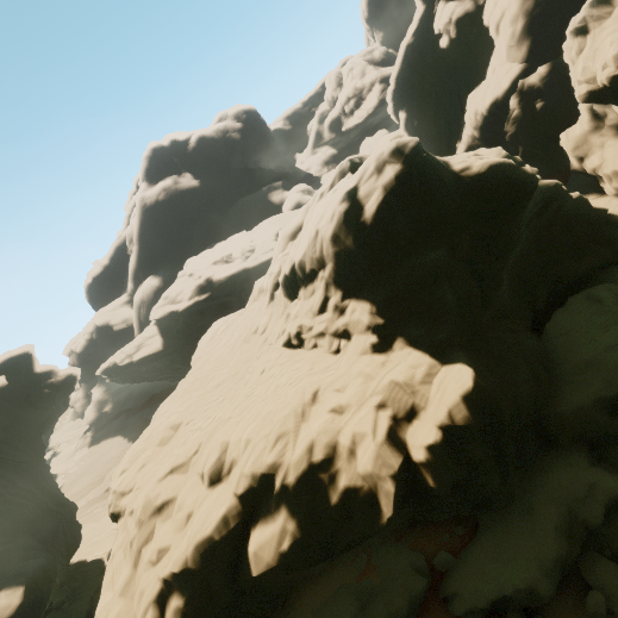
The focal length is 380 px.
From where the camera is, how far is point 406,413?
33.6ft

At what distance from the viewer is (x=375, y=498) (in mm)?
9481

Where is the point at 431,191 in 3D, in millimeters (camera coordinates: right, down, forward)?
(3747, -3594, 11225)

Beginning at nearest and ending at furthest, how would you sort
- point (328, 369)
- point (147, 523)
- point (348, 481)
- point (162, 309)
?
1. point (348, 481)
2. point (328, 369)
3. point (147, 523)
4. point (162, 309)

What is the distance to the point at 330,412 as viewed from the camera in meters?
11.2

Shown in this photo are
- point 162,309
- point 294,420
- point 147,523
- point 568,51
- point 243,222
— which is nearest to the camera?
point 294,420

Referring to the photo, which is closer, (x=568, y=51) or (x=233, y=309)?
(x=568, y=51)

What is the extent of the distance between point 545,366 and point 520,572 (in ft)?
20.7

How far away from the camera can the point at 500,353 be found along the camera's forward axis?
12.0 metres

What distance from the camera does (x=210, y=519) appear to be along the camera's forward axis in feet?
39.4

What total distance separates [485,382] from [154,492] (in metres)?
12.7

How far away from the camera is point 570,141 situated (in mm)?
24298

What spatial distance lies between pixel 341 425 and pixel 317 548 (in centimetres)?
310

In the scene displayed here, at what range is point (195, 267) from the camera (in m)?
54.6

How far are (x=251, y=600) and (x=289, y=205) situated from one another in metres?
65.0

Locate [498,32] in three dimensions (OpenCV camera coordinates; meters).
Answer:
(15.13, -22.06, 28.60)

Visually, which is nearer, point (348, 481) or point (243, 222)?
point (348, 481)

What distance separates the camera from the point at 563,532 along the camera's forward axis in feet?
30.1

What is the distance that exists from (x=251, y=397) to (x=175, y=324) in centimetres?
3945

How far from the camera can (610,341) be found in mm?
11778

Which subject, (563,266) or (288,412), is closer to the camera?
(288,412)

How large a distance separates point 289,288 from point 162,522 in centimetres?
1021

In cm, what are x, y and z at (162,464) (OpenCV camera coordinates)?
(-591, 633, 1627)
